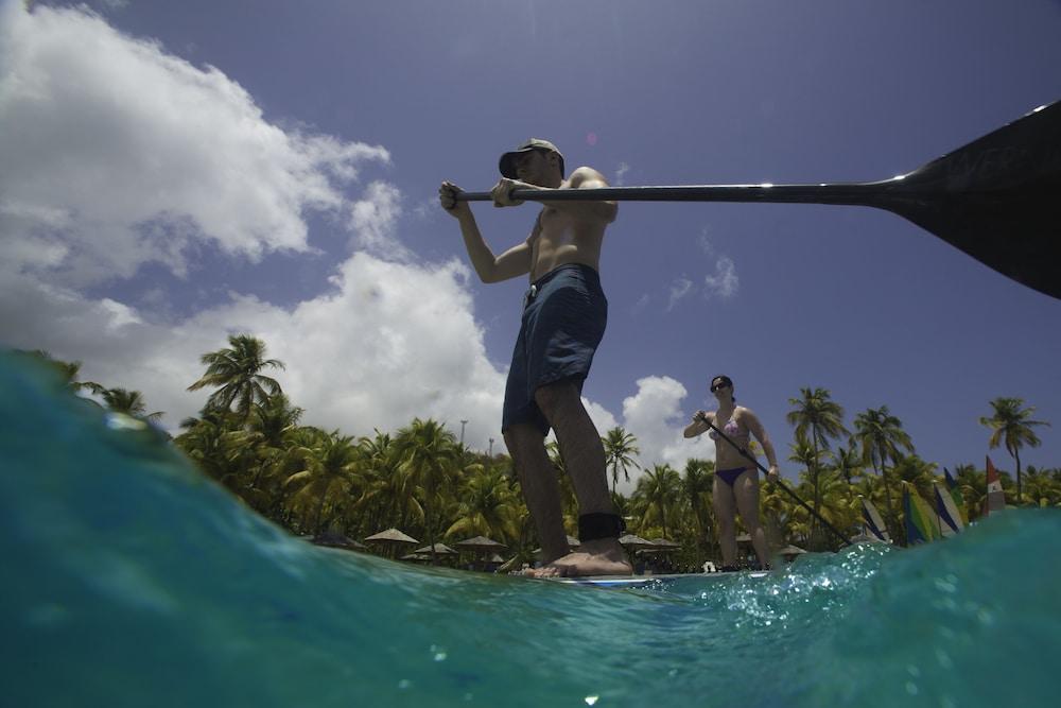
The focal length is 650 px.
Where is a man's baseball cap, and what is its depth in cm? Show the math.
Pixel: (522, 149)
Edges: (498, 166), (555, 145)
Span in pixels = √((555 − 498)² + (166 − 145)²) = 61 px
Actual span ≈ 26.8 cm
Depth = focal length × actual span / span in pixels = 650 × 26.8 / 61 = 285.6 cm
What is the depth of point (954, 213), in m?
1.636
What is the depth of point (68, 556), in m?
0.710
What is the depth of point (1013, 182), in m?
1.513
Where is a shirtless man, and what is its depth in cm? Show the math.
Pixel: (553, 351)
Edges: (531, 141), (578, 574)
Span in pixels = √((578 − 531)² + (574 − 141)²) = 436 px
Actual span ≈ 160.7 cm
Depth = focal length × actual span / span in pixels = 650 × 160.7 / 436 = 239.6 cm
